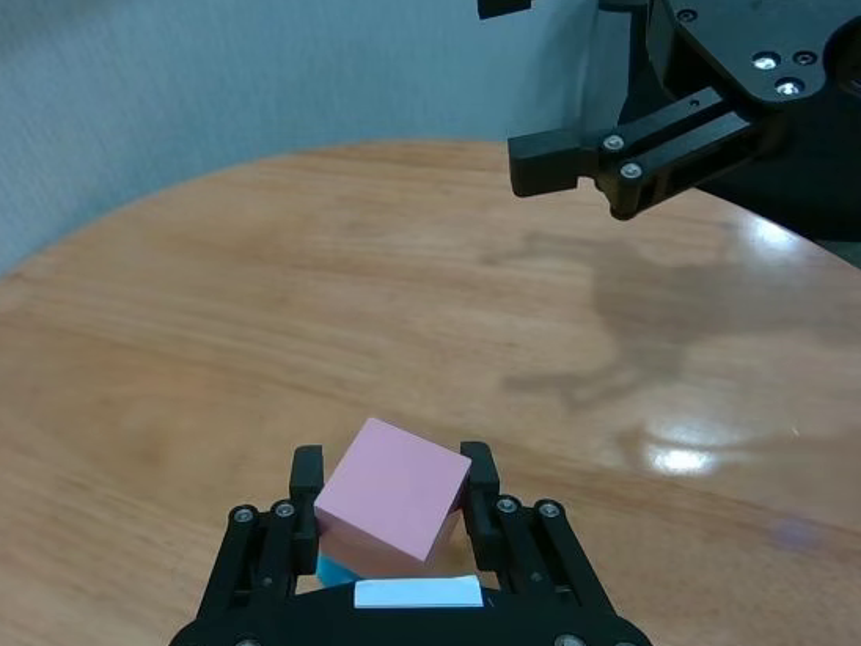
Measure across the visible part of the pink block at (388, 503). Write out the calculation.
Physical size ≈ 3.8 cm
Edges: (355, 571), (421, 439)
Size in the image = √((421 − 355)² + (571 − 439)²) = 148 px
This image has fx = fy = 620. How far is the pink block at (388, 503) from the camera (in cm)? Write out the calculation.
Distance from the camera = focal length × physical size ÷ size in the image = 620 × 3.8 ÷ 148 = 15.9 cm
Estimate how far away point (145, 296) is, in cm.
37.9
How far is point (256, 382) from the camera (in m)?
0.320
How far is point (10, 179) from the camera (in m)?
0.400
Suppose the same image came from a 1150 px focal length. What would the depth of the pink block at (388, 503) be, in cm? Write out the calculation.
Distance from the camera = focal length × physical size ÷ size in the image = 1150 × 3.8 ÷ 148 = 29.5 cm
